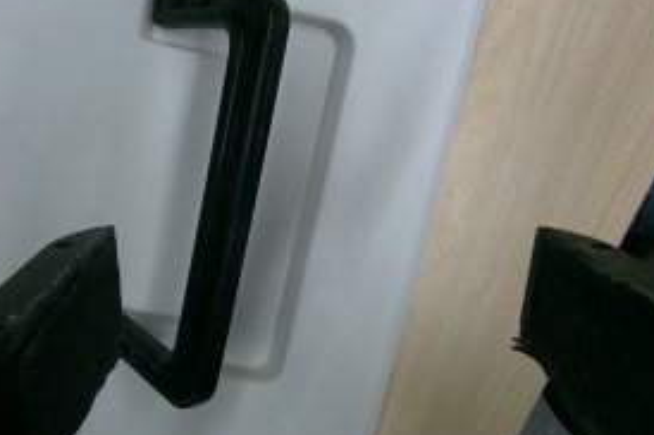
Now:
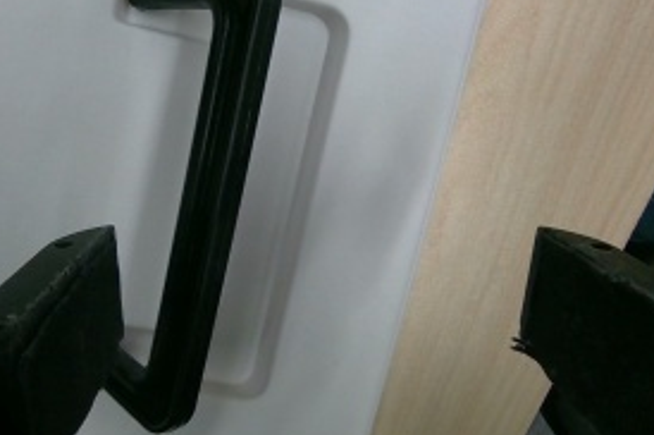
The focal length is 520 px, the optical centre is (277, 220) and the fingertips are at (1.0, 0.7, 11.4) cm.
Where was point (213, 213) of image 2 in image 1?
[231, 212]
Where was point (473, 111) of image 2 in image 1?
[474, 112]
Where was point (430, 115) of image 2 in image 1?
[431, 119]
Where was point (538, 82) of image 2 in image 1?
[536, 84]
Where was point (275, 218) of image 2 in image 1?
[289, 214]
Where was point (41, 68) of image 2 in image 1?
[74, 82]
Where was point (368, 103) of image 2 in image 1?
[373, 108]
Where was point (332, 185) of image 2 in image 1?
[341, 184]
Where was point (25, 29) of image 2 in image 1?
[60, 48]
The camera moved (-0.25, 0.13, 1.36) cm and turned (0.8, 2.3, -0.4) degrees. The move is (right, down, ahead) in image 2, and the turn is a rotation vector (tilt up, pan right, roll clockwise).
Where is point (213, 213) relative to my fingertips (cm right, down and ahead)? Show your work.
Match in image 1: (231, 212)
Lens distortion: small
Without the rotation = (231, 212) rotated by (-0.8, -2.3, 0.4) degrees = (210, 219)
Shift in y = 219 - 213 = 6 px, too small to triangulate
Depth ~ 11.0 cm
Right of the camera = (x - centre x) * depth / focal length = (213 - 277) * 11.0 / 520 = -1.4 cm
Down from the camera = (y - centre y) * depth / focal length = (213 - 220) * 11.0 / 520 = -0.1 cm
Offset = (right, down, depth) - fingertips = (-1.4, -0.1, 11.0) - (1.0, 0.7, 11.4) = (-2.4, -0.8, -0.4) cm
If I closed now, would that point be between the fingertips? maybe
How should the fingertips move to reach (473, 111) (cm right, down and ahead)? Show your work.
Match in image 1: (474, 112)
Lens distortion: small
Without the rotation = (474, 112) rotated by (-0.8, -2.3, 0.4) degrees = (451, 122)
Shift in x = 451 - 473 = -22 px
Pixels from centre = 451 - 277 = 174 px
Depth = (focal length * move right - pixels from centre * move ahead) / shift = (520 * (-0.25) - 174 * 1.36) / (-22) = (-130 - 236.64) / (-22) = -366.64 / (-22) = 16.7 cm
Right of the camera = (x - centre x) * depth / focal length = (473 - 277) * 16.7 / 520 = 6.3 cm
Down from the camera = (y - centre y) * depth / focal length = (111 - 220) * 16.7 / 520 = -3.5 cm
Offset = (right, down, depth) - fingertips = (6.3, -3.5, 16.7) - (1.0, 0.7, 11.4) = (5.3, -4.2, 5.3) cm
If I closed now, would that point be between the fingertips? no
